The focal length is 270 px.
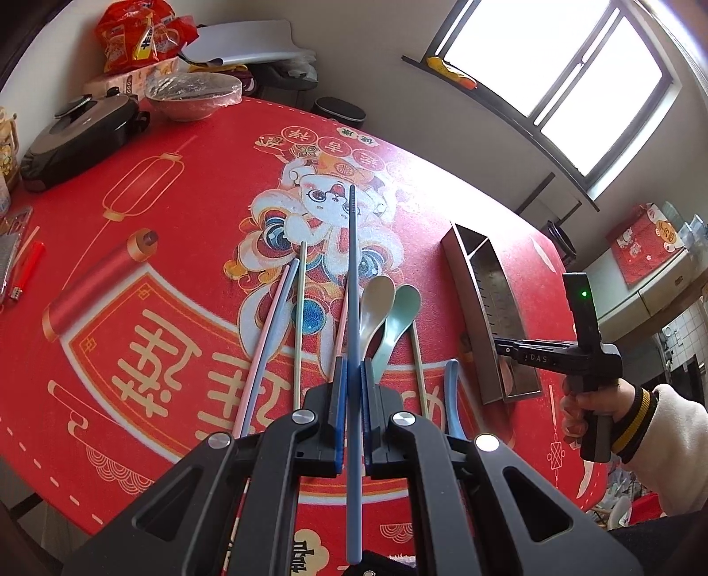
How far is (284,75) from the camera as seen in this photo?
75.7cm

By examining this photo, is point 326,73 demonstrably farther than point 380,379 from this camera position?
Yes

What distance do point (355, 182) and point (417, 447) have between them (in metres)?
0.43

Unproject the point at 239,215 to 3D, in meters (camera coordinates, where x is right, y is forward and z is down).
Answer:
(-0.137, 0.303, -0.097)

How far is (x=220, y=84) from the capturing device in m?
0.36

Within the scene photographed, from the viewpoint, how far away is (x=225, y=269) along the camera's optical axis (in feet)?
0.85

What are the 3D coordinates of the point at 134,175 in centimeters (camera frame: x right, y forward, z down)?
(-31.1, 27.0, -17.1)

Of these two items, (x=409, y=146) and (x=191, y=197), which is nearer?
(x=191, y=197)

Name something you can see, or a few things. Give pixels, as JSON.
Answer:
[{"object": "long blue chopstick", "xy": [353, 266]}]

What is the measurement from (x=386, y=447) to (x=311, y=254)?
0.868 ft

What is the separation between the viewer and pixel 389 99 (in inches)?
40.37

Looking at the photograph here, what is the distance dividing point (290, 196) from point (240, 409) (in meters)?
0.28

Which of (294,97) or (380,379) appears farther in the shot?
(294,97)

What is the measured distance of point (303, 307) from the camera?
0.27 metres

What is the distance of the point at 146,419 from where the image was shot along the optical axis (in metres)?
0.16

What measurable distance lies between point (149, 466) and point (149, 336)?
0.12 metres

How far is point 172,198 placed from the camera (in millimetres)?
278

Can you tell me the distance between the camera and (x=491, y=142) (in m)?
1.11
